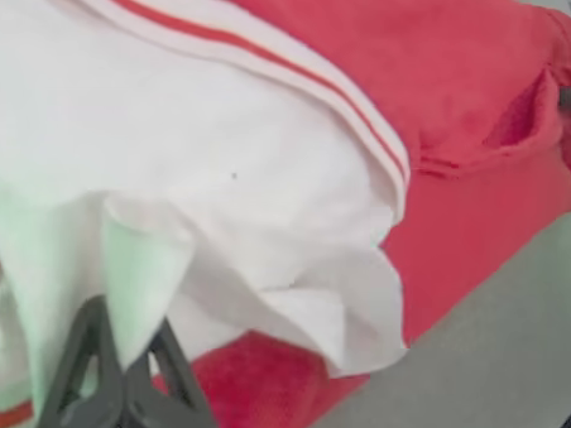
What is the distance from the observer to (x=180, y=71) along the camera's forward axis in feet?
0.525

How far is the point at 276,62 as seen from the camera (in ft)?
0.618

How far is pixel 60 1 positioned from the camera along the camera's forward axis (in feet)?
0.424

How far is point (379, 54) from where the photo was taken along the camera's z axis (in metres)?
0.268
